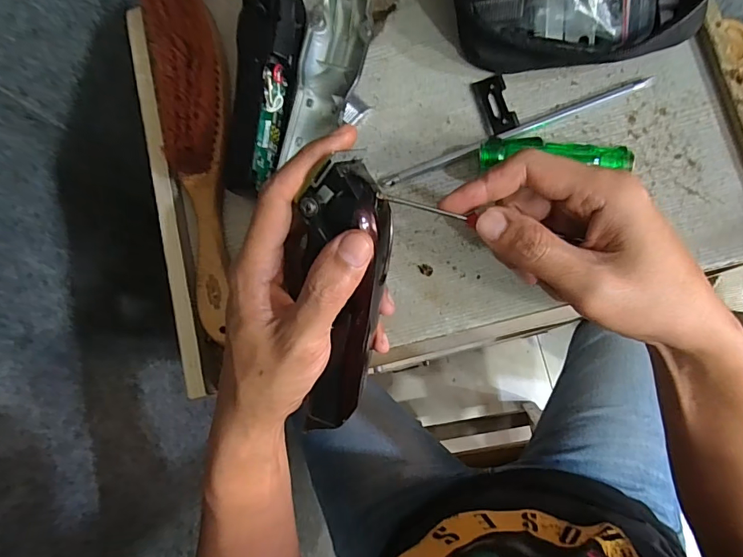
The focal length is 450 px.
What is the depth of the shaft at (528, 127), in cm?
30.2
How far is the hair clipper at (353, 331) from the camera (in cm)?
25.8
